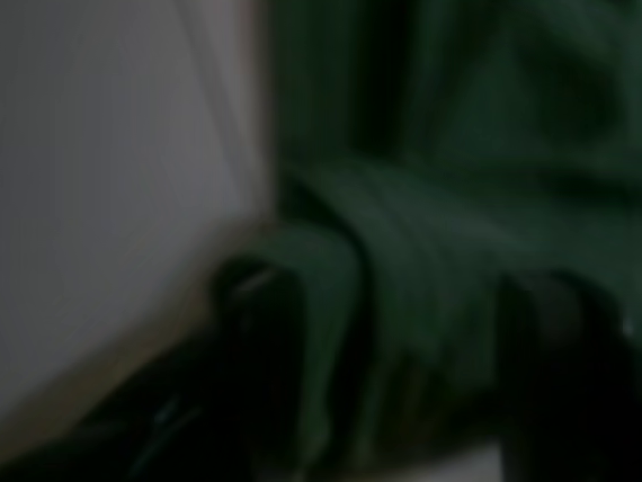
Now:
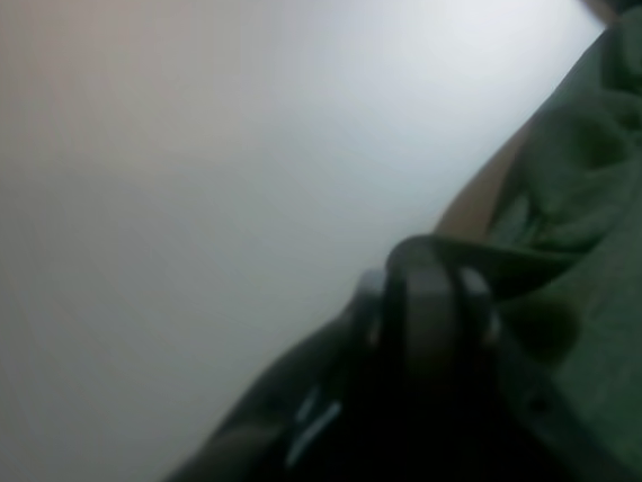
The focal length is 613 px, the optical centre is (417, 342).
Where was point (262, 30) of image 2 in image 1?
out of view
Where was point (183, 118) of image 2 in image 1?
out of view
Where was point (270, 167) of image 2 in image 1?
out of view
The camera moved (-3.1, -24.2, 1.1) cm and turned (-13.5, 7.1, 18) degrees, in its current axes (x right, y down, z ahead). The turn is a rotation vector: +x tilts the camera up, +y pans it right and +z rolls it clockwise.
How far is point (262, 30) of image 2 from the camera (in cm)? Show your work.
Match in image 1: out of view, so can't triangulate
Estimated depth: about 18.4 cm
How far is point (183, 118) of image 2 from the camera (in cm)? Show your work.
Match in image 1: out of view, so can't triangulate
Estimated depth: about 17.0 cm
